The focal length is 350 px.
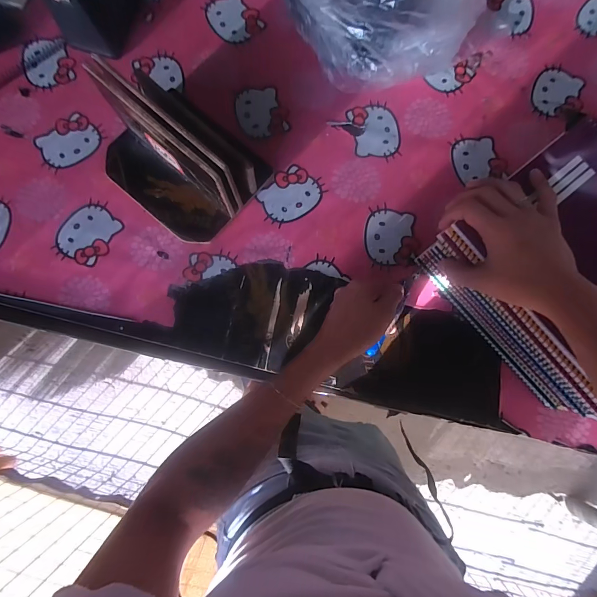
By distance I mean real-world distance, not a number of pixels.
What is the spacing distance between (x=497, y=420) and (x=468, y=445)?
1.007 meters

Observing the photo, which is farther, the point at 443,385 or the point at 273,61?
the point at 273,61

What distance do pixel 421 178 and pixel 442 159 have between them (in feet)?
0.146

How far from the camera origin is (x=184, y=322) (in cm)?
45.9

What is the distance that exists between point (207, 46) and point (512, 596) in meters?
1.743

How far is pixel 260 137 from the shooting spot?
1.646ft

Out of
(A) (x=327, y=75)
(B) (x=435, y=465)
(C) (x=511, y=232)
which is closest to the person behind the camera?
(C) (x=511, y=232)

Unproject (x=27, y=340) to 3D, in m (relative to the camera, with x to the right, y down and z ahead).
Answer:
(-1.047, 0.162, 1.351)

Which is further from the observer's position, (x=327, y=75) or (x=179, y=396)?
(x=179, y=396)

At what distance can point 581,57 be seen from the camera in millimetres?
529

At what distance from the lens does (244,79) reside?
0.514 metres

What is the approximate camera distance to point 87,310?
18.06 inches

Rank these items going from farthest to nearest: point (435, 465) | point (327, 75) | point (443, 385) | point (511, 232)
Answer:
point (435, 465)
point (327, 75)
point (443, 385)
point (511, 232)

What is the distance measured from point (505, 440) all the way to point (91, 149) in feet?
5.040

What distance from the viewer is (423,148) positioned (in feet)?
1.639

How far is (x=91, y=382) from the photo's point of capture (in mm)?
1336

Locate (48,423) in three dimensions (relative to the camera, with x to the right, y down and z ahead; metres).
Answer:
(-0.943, 0.470, 1.317)

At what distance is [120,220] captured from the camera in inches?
18.87

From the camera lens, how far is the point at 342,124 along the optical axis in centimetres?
50.4

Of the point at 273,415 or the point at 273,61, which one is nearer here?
the point at 273,415

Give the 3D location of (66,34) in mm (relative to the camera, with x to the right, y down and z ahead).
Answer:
(-328, -374, 494)

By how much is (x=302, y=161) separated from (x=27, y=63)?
43.4cm

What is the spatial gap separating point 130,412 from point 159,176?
113.0cm
